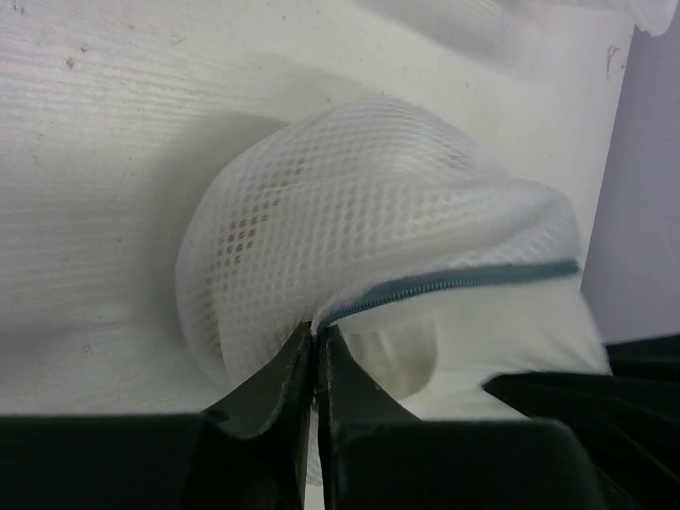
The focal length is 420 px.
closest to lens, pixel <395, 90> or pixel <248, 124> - Pixel <248, 124>.
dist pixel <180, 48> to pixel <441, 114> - 190 millimetres.
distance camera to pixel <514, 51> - 354 millimetres.
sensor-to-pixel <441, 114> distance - 294 millimetres.
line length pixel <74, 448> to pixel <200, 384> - 178 millimetres.
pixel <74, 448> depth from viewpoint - 32 millimetres.
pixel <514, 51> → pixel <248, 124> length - 279 millimetres.
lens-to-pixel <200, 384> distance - 196 millimetres.
